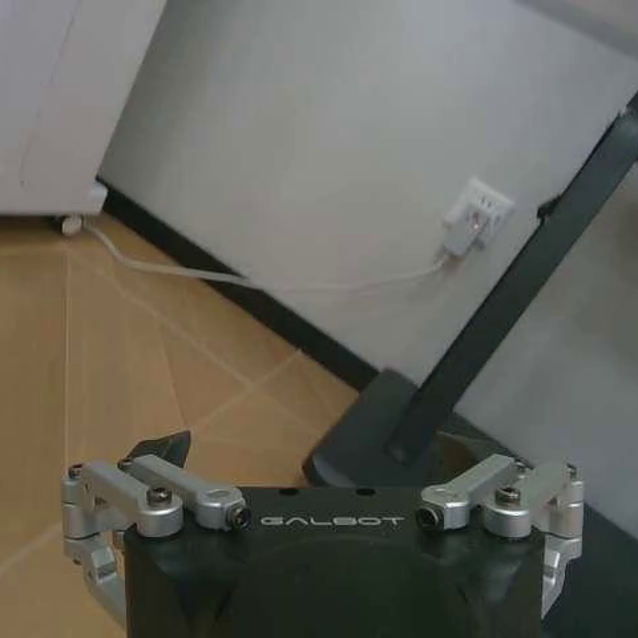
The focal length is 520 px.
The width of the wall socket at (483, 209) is eight centimetres.
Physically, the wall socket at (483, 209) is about thirteen centimetres in length.
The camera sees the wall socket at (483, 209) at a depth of eighty-four centimetres.
